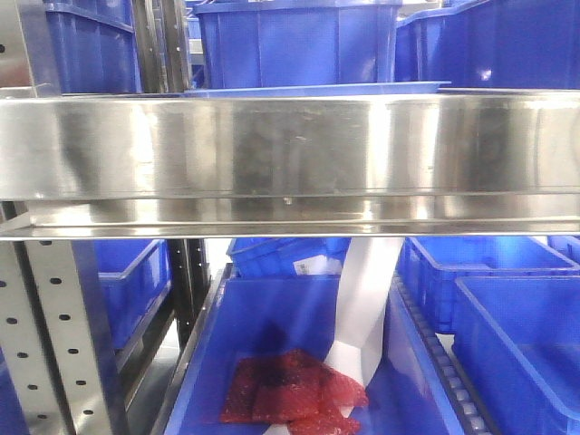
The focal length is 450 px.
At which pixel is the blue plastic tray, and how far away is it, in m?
(389, 86), 0.537 m
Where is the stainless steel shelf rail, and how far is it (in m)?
(276, 164), 0.312 m
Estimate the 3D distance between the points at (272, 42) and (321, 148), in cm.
53.5
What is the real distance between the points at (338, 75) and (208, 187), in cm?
54.2
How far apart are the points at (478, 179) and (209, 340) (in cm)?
54.4
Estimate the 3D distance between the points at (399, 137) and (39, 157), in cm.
24.8
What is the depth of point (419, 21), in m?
0.875
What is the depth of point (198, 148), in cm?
30.7
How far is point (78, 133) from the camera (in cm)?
30.6
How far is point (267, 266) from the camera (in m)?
0.974
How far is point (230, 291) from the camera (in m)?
0.927
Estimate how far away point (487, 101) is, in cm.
30.0
